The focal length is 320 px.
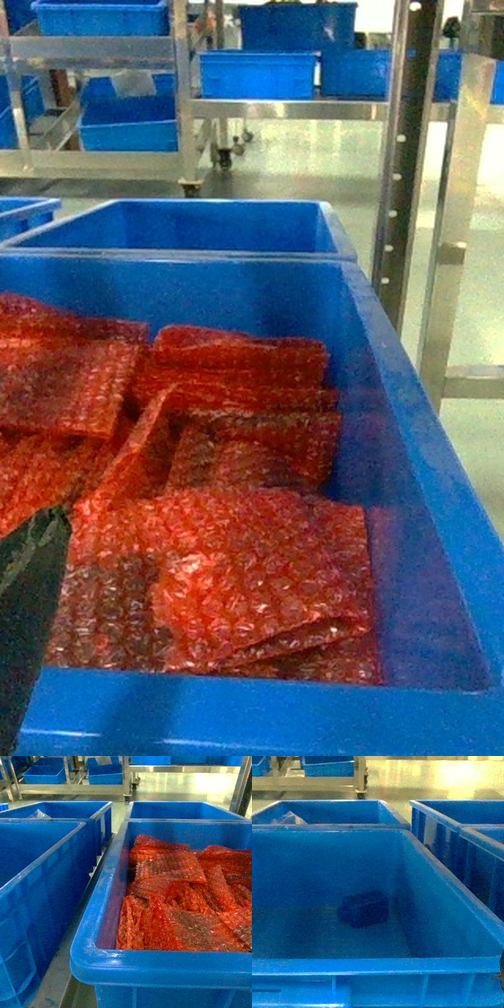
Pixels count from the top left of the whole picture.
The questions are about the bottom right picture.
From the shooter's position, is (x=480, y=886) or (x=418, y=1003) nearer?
(x=418, y=1003)

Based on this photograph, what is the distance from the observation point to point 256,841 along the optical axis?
54.8 cm

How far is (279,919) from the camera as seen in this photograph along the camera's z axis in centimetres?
54.8

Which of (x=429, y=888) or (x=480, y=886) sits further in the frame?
(x=480, y=886)

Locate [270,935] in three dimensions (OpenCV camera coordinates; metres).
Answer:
(-0.179, 0.090, 0.501)

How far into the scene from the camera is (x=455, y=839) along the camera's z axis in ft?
2.033

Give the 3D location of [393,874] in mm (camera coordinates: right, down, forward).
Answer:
(27, -13, 571)

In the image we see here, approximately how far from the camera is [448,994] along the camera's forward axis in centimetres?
18.6

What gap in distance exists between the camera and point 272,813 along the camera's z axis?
0.839 metres

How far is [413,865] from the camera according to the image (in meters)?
0.455

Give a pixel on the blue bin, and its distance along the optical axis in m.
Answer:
(321, 970), 0.165 m

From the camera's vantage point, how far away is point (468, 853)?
0.554 m

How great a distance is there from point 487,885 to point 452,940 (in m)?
0.225

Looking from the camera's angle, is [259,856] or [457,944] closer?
[457,944]

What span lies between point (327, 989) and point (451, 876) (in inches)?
7.80

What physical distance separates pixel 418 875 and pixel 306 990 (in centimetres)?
27.9

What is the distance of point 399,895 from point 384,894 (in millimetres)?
54

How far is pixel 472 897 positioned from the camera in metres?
0.277
